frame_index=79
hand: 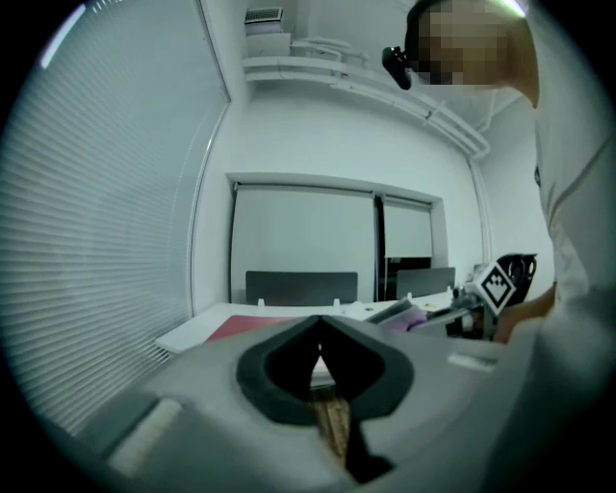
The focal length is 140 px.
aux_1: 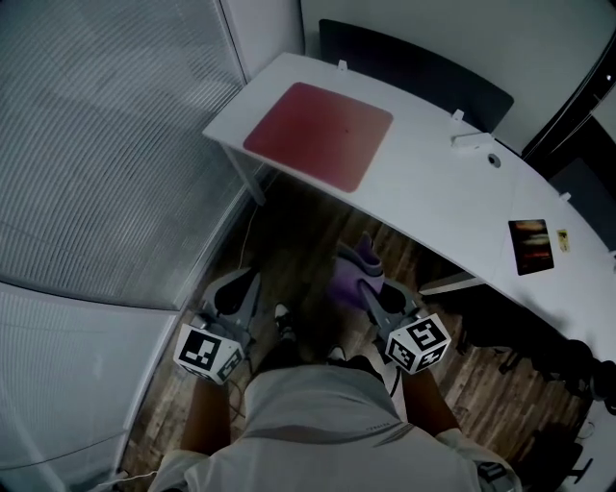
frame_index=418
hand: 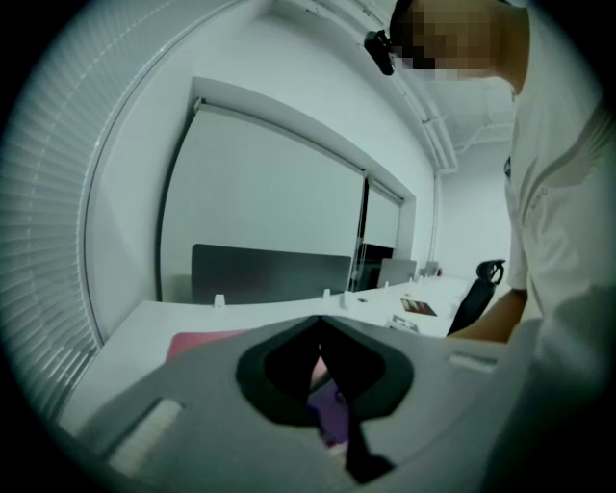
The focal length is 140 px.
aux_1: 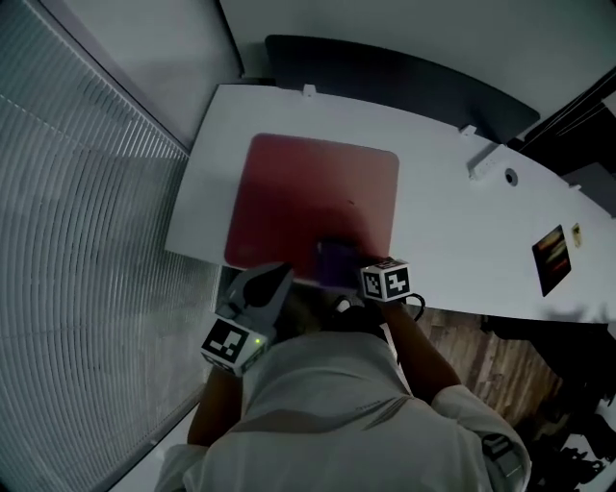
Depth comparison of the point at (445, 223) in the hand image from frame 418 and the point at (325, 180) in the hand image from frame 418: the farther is the point at (445, 223) in the hand image from frame 418.
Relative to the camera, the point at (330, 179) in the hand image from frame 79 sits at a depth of 1.24 m.
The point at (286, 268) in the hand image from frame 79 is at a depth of 1.22 m.
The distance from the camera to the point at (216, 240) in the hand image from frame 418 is 0.66 m.
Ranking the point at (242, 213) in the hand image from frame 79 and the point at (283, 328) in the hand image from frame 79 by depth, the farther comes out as the point at (242, 213) in the hand image from frame 79.
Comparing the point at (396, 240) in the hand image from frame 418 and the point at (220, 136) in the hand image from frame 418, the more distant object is the point at (396, 240) in the hand image from frame 418.
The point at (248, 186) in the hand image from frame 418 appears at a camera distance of 0.72 m.
